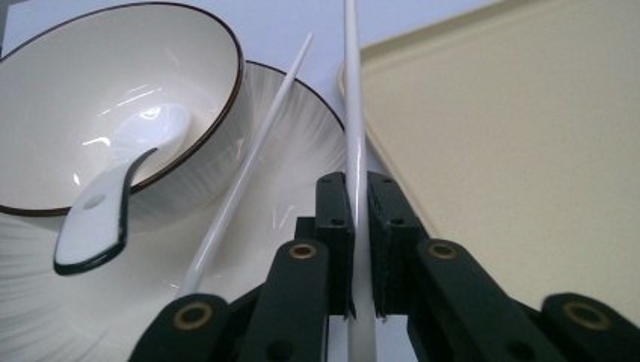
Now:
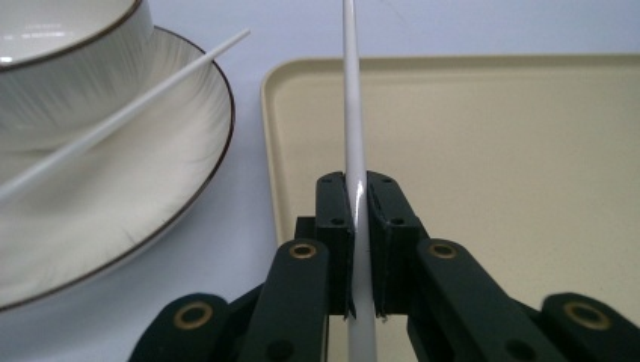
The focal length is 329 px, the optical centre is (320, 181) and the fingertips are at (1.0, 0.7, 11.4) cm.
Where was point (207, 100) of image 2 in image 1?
[302, 119]
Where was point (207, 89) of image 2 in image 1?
[299, 109]
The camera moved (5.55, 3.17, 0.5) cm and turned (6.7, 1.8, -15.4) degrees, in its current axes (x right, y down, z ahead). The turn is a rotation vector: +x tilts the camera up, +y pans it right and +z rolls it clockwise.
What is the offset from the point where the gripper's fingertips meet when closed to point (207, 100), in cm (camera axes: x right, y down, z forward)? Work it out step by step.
Match in image 1: (302, 119)
Lens distortion: small
Corrected for the turn = (302, 119) rotated by (-6.7, -1.8, 15.4) degrees = (304, 154)
Parallax in x = 304 - 207 = 97 px
Pixels from centre = 304 - 320 = -16 px
Depth = (focal length * move right - pixels from centre * move ahead) / parallax = (329 * 5.55 - (-16) * 0.5) / 97 = (1825.95 - (-8)) / 97 = 1833.95 / 97 = 18.9 cm
Right of the camera = (x - centre x) * depth / focal length = (207 - 320) * 18.9 / 329 = -6.5 cm
Down from the camera = (y - centre y) * depth / focal length = (100 - 181) * 18.9 / 329 = -4.7 cm
Offset = (right, down, depth) - fingertips = (-6.5, -4.7, 18.9) - (1.0, 0.7, 11.4) = (-7.5, -5.4, 7.5) cm
Between the fingers? no
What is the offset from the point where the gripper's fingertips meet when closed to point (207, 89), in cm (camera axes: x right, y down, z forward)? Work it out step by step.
Match in image 1: (299, 109)
Lens distortion: small
Corrected for the turn = (299, 109) rotated by (-6.7, -1.8, 15.4) degrees = (304, 144)
Parallax in x = 304 - 207 = 97 px
Pixels from centre = 304 - 320 = -16 px
Depth = (focal length * move right - pixels from centre * move ahead) / parallax = (329 * 5.55 - (-16) * 0.5) / 97 = (1825.95 - (-8)) / 97 = 1833.95 / 97 = 18.9 cm
Right of the camera = (x - centre x) * depth / focal length = (207 - 320) * 18.9 / 329 = -6.5 cm
Down from the camera = (y - centre y) * depth / focal length = (89 - 181) * 18.9 / 329 = -5.3 cm
Offset = (right, down, depth) - fingertips = (-6.5, -5.3, 18.9) - (1.0, 0.7, 11.4) = (-7.5, -6.0, 7.5) cm
Between the fingers? no
